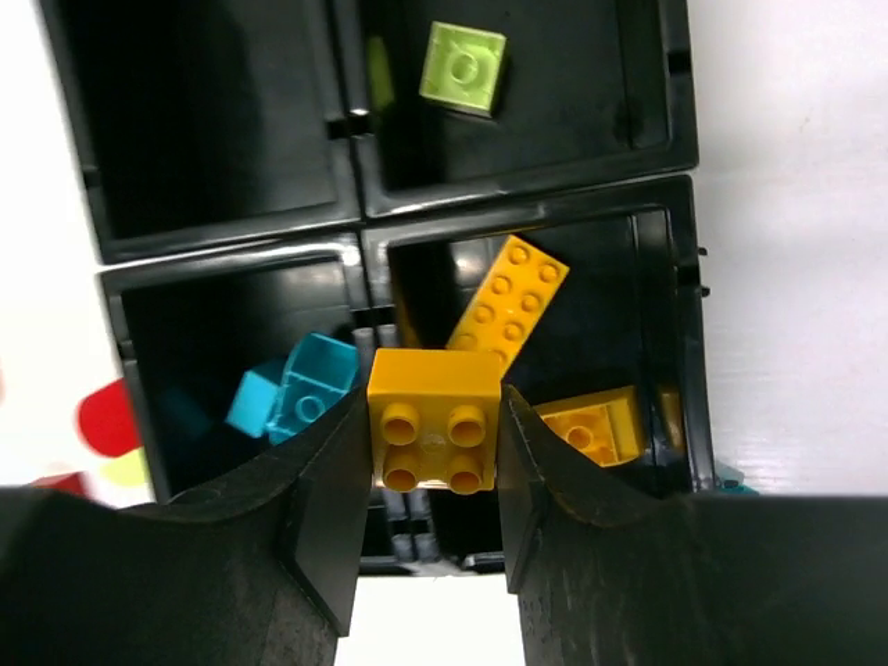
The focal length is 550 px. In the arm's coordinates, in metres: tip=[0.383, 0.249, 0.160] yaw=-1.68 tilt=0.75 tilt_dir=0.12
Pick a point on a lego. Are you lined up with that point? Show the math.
Lego: pixel (433, 398)
Where the gripper would land, going straight down: (434, 398)
Gap right in the picture ≈ 0.005 m
Gap up in the picture ≈ 0.005 m
Picture right, in the arm's axes = (cos(yaw), sin(yaw)) = (cos(-1.68), sin(-1.68)) = (-0.109, -0.994)
Picture up, in the arm's axes = (-sin(yaw), cos(yaw)) = (0.994, -0.109)
Move = gap right * picture right + gap up * picture up = 0.005 * (-0.109, -0.994) + 0.005 * (0.994, -0.109) = (0.004, -0.006) m
Target = tip + move = (0.383, 0.249) + (0.004, -0.006) = (0.387, 0.243) m
Distance to move = sqrt(0.004^2 + (-0.006)^2) = 0.007 m
Lined up (within 0.02 m)? 0.007 < 0.02, so yes
